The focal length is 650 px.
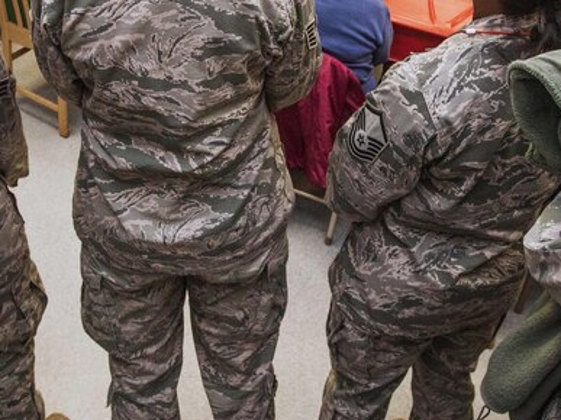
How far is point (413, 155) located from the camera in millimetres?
1198

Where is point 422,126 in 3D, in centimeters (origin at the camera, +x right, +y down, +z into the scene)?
(25, -16, 117)

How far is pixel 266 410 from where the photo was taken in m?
1.60

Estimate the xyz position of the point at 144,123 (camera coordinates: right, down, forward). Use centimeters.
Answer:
(-24, -16, 111)

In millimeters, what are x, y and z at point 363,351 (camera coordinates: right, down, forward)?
(174, 289, 1474)

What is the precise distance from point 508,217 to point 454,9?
1.64m

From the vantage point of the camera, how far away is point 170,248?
1.22m

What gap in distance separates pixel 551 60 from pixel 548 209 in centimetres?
22

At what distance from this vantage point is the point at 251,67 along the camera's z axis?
1.10m

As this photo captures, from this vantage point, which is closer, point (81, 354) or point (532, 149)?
point (532, 149)

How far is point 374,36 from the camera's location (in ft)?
7.47

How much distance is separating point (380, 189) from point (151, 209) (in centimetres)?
43

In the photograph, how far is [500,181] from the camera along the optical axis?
122 cm

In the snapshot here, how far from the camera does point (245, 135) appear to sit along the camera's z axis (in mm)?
1198

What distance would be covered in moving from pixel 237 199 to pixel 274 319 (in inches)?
14.4

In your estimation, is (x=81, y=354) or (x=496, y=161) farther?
(x=81, y=354)

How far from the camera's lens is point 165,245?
1213 millimetres

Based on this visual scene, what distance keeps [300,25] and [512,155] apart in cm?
45

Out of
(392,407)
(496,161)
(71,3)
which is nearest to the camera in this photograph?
(71,3)

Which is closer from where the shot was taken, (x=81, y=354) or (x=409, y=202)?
(x=409, y=202)

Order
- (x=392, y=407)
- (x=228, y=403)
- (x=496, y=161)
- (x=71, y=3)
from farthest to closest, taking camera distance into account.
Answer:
1. (x=392, y=407)
2. (x=228, y=403)
3. (x=496, y=161)
4. (x=71, y=3)

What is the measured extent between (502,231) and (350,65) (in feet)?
3.90

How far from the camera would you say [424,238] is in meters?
1.33
